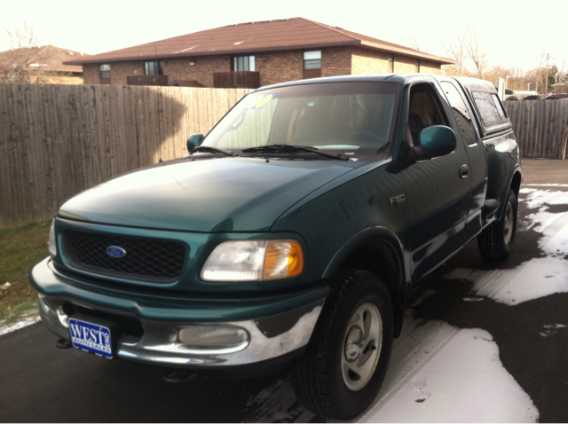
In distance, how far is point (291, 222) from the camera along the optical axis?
255 centimetres

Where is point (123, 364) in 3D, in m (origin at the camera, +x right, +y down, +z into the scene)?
(-1.12, 1.06, 3.71)

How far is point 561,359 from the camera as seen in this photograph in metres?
3.64

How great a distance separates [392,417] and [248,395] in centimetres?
89

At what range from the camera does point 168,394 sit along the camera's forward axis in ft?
11.0

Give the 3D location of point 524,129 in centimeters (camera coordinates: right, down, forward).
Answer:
(837, -286, 1852)

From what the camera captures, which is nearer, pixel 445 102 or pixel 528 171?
pixel 445 102

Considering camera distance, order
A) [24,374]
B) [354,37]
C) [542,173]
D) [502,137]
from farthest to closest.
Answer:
[354,37]
[542,173]
[502,137]
[24,374]

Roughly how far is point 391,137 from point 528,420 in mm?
1870

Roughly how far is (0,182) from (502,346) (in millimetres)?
7216

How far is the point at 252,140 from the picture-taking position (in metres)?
4.01

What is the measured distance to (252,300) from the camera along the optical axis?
245 centimetres

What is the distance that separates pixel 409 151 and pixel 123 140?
7271 millimetres

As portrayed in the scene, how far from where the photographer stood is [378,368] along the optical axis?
3.11 metres

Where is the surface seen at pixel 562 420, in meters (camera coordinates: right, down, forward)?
(1.54, 1.15, 2.93)

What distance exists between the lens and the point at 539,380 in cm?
337

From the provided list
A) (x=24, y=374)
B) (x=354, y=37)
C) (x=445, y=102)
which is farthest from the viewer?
(x=354, y=37)

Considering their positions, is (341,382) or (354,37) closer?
(341,382)

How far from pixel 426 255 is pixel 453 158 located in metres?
0.92

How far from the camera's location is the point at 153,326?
2463 millimetres

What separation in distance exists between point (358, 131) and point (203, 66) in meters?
32.8

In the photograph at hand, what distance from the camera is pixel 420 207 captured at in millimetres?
3562

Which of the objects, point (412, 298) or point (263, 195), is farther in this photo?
point (412, 298)
